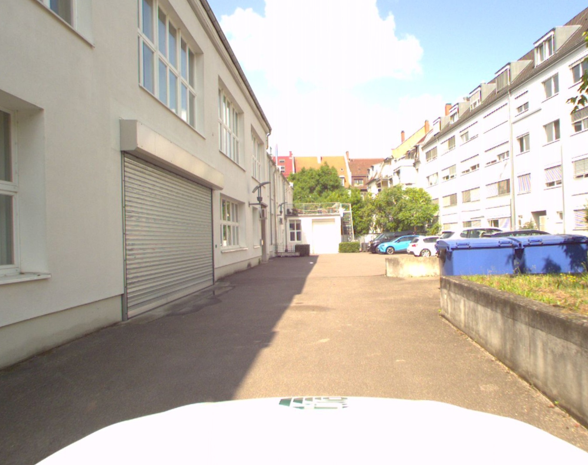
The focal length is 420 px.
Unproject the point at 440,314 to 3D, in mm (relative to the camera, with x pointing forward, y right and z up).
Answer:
(7058, 2507, -1375)

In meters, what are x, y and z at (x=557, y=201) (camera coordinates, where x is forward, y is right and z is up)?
(27.95, 17.88, 2.05)

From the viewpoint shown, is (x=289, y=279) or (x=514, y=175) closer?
(x=289, y=279)

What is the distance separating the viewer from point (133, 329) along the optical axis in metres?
7.37

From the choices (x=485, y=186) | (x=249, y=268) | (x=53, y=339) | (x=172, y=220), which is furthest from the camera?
(x=485, y=186)

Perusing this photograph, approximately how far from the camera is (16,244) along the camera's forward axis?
6.40m

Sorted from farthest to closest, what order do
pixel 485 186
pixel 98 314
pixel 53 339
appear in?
pixel 485 186, pixel 98 314, pixel 53 339

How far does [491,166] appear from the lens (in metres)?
36.8

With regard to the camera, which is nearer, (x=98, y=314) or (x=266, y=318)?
(x=98, y=314)

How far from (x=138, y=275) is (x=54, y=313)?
2620mm

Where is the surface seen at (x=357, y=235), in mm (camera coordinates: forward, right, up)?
(54202, 8310, -389)

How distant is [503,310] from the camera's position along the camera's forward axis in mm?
4470

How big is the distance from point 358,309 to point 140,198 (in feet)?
16.6

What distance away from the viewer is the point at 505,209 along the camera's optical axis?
34610 millimetres

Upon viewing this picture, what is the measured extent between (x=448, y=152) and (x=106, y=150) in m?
44.5

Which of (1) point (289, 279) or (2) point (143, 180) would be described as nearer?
(2) point (143, 180)

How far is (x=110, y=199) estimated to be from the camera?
25.6 feet

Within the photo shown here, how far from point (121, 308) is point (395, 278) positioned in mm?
8840

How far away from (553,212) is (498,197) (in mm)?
7795

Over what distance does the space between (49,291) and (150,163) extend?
4094 mm

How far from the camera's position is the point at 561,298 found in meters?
4.22

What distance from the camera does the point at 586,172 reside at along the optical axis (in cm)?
2526

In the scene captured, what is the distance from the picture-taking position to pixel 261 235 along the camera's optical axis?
81.4 ft
